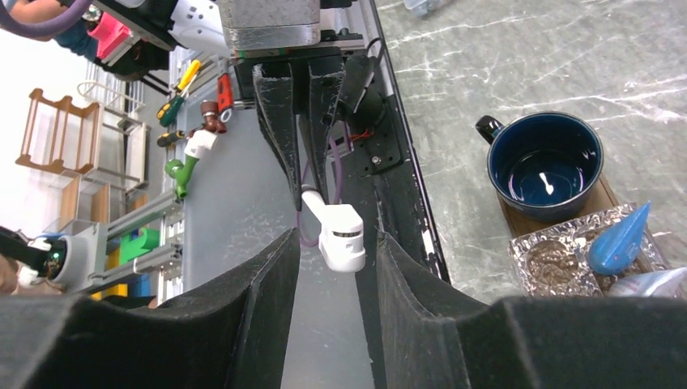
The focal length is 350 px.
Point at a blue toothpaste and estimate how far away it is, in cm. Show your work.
Location: (619, 238)
Endpoints: (612, 225), (635, 257)
Apparent span = sqrt((635 - 612)^2 + (257 - 225)^2) = 39 px
Real span ≈ 2.5 cm
Distance from the camera = focal length * real span / apparent span = 350 * 2.5 / 39 = 22.4 cm
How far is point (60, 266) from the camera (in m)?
0.780
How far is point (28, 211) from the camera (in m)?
2.066
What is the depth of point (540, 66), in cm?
43.7
